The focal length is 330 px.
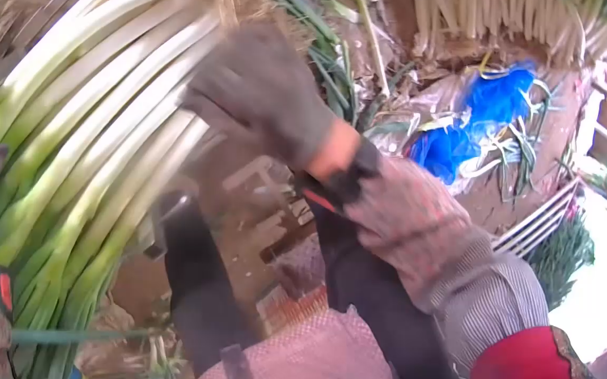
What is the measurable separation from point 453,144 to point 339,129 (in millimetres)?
998

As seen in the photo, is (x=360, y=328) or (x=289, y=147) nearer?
(x=289, y=147)

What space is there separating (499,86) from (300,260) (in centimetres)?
96.3

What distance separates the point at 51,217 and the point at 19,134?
10.8 cm

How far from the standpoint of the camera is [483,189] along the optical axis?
1589 mm

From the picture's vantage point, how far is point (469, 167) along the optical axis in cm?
137.6

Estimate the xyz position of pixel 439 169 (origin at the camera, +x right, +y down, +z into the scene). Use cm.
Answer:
(53.5, -8.3, 119.3)

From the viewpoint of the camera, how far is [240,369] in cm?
39.5

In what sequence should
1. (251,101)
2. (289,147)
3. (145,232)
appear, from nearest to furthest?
(251,101), (289,147), (145,232)

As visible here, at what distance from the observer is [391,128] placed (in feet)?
3.29

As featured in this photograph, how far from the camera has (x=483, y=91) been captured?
1.03 metres

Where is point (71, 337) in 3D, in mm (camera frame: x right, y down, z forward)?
(-317, 206, 332)

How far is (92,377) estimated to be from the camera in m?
1.18

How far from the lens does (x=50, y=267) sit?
0.29 meters

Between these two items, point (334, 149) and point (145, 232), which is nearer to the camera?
point (334, 149)

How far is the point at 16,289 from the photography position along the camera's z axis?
271 millimetres

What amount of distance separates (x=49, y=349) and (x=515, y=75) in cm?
150.1

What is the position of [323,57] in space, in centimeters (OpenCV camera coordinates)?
(5.6, -31.5, 73.3)

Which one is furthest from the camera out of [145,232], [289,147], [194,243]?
[194,243]

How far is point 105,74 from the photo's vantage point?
28.7cm

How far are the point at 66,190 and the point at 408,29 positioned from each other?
0.91 m

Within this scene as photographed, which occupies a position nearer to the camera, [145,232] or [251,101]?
[251,101]

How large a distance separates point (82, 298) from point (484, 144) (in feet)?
4.87
